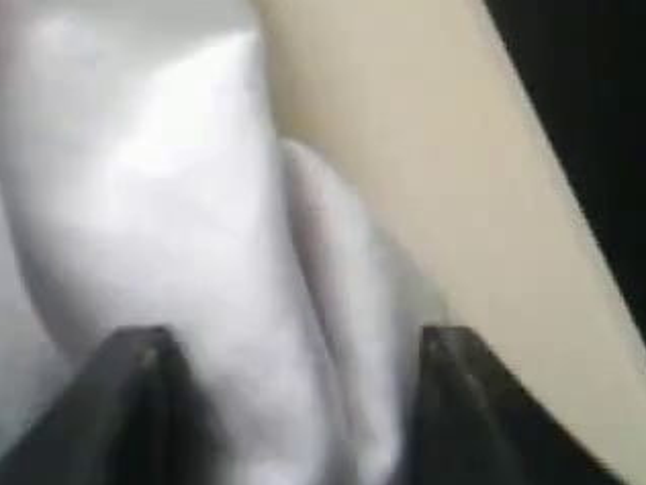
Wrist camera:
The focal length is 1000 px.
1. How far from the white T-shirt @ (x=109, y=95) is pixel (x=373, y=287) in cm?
3.9
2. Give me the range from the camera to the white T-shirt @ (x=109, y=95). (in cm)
12.0
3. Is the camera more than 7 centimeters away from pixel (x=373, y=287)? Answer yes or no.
Yes.
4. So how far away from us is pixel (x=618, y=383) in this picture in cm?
14.0
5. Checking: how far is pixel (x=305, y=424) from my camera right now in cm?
11.1
